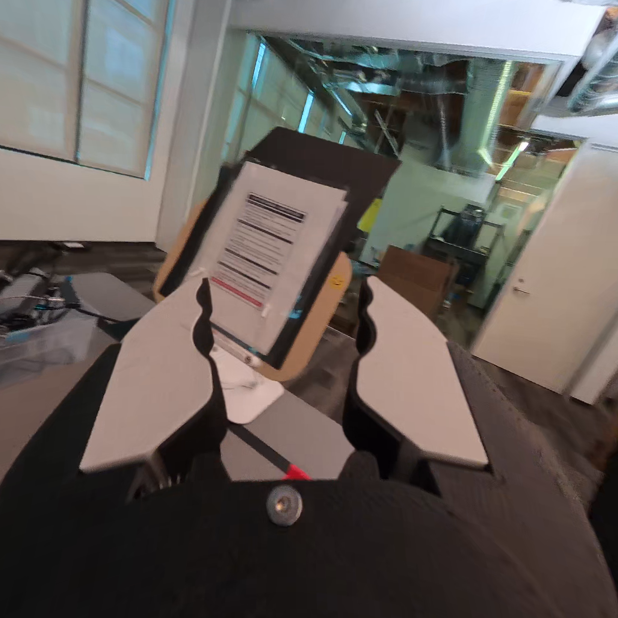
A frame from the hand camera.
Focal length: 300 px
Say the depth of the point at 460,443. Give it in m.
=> 0.07 meters
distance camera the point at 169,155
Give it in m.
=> 3.21 meters
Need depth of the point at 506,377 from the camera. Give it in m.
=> 3.50 meters
